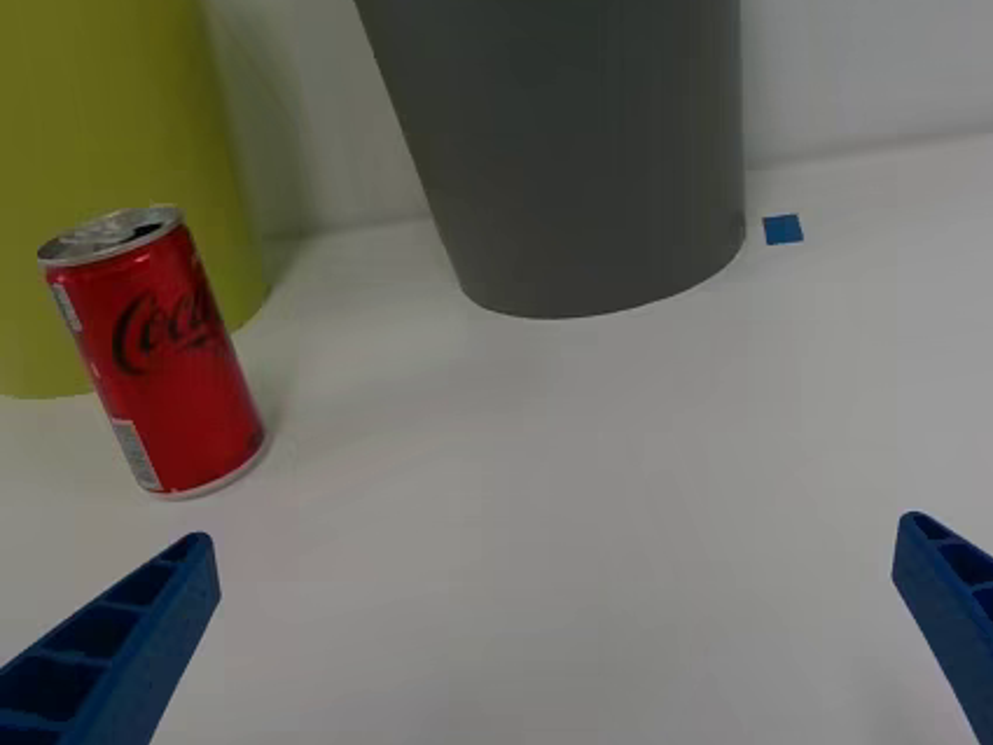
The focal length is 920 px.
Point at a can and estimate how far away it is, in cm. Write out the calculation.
Location: (153, 353)
Endpoints: (102, 219), (210, 487)
Size in the image = √((210 - 102)² + (487 - 219)²) = 289 px
Actual size ≈ 11.1 cm
Depth = focal length · actual size / size in the image = 920 · 11.1 / 289 = 35.3 cm
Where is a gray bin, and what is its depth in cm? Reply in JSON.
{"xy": [561, 47], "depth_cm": 37.3}
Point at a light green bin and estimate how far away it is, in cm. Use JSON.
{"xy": [108, 120], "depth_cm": 41.9}
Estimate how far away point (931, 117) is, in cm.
56.1
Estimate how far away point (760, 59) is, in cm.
55.1
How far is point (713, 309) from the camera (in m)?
0.42
